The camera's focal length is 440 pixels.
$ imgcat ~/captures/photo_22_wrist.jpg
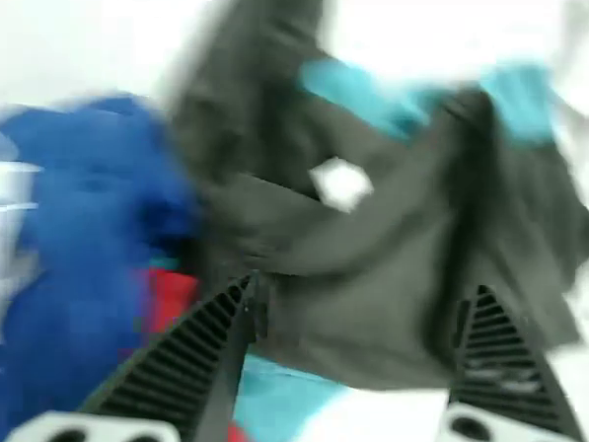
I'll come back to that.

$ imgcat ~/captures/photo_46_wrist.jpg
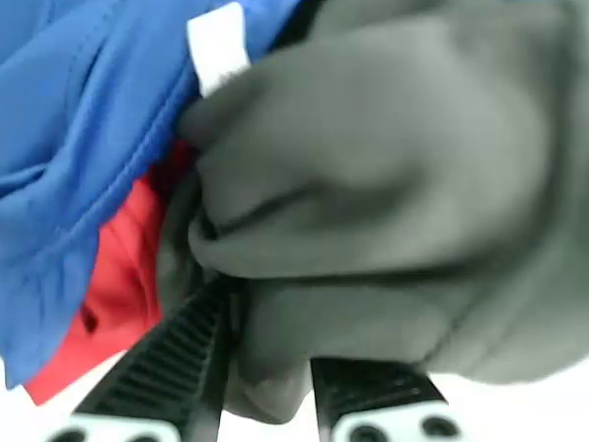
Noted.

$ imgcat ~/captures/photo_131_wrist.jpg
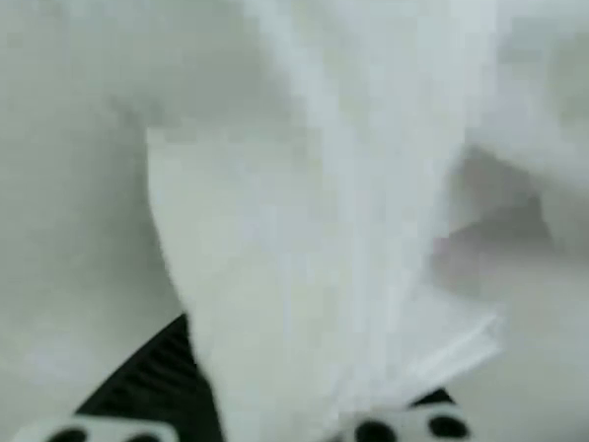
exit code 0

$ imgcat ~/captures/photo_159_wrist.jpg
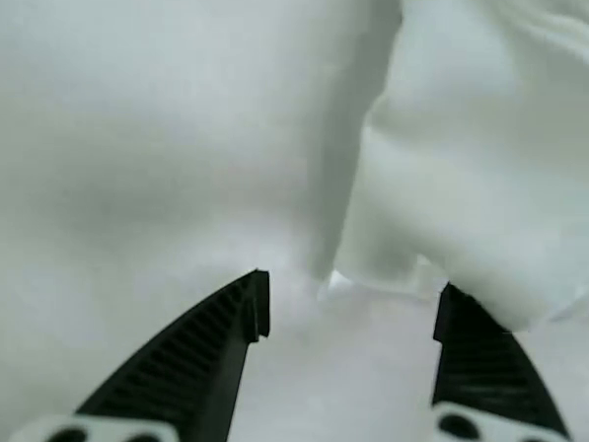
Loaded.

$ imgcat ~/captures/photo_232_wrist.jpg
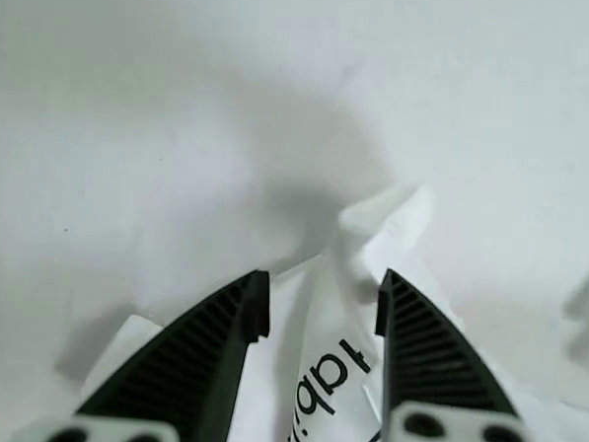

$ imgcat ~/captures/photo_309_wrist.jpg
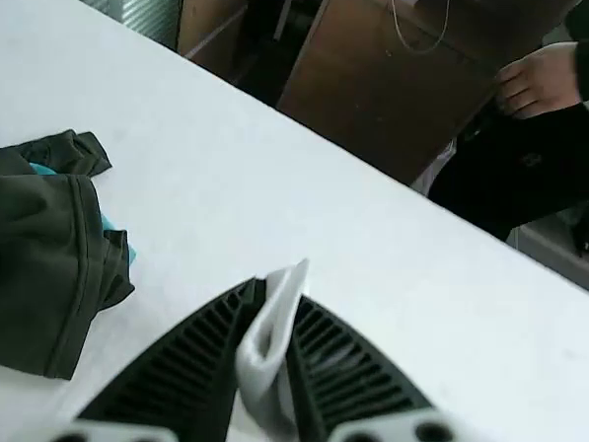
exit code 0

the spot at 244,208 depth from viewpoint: 18.6 inches.
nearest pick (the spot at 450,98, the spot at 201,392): The spot at 201,392.
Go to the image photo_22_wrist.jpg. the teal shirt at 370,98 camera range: 9.1 inches.
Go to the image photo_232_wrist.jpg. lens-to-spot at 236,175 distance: 7.1 inches.
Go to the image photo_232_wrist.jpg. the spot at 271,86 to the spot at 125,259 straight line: 3.6 inches.
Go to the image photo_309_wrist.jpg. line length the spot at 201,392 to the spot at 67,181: 12.4 inches.
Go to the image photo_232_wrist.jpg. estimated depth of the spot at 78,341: 7.5 inches.
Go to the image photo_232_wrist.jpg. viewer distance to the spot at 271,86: 6.8 inches.
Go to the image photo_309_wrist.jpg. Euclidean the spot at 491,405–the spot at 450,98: 47.0 inches.
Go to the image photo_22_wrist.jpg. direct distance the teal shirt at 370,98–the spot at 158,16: 5.1 inches.
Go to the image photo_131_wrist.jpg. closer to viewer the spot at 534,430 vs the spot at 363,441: The spot at 363,441.
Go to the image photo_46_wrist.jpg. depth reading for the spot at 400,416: 3.0 inches.
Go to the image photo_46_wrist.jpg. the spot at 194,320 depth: 4.2 inches.
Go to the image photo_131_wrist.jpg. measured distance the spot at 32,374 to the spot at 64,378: 0.4 inches.
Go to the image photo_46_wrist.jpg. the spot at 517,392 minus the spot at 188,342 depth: 4.2 inches.
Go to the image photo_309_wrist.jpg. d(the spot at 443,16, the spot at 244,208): 48.0 inches.
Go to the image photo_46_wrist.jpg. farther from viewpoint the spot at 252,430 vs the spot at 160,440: The spot at 252,430.
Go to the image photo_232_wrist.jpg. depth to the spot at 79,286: 7.2 inches.
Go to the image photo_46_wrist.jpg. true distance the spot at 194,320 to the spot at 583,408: 7.7 inches.
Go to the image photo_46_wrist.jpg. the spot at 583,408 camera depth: 8.1 inches.
